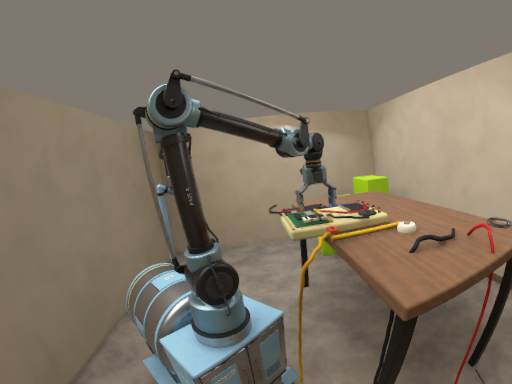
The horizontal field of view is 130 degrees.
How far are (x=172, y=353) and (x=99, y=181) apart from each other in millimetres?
1630

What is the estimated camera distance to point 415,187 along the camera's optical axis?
2.23 m

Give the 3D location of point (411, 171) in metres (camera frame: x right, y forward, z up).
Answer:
(1.879, 2.274, 0.248)

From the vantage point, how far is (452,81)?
1325 mm

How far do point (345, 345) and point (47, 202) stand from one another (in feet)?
6.75

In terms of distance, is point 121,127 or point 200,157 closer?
point 121,127

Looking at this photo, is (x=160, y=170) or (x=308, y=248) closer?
(x=308, y=248)

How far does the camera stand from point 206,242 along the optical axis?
1.954 feet

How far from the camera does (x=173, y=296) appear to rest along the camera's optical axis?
2.502 feet

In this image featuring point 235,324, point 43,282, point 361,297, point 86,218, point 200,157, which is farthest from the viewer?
point 200,157

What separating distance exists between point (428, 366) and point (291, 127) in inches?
119.43

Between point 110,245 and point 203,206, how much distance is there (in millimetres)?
1614

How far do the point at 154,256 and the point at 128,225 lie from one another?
25.64 inches

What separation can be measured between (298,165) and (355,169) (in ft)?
2.95

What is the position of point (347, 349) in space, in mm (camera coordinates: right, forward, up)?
(551, 1050, -948)

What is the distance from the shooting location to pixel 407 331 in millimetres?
432

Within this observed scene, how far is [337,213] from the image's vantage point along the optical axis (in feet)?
3.69

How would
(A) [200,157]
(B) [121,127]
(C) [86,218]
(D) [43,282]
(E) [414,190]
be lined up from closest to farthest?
(D) [43,282]
(C) [86,218]
(B) [121,127]
(E) [414,190]
(A) [200,157]

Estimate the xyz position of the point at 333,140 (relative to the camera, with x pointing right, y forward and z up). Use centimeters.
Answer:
(112.9, 309.9, 75.0)

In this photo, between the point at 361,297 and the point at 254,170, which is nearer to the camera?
the point at 361,297

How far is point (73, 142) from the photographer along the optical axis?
127.7cm

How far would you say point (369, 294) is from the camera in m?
1.56

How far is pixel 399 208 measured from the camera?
1.18 metres
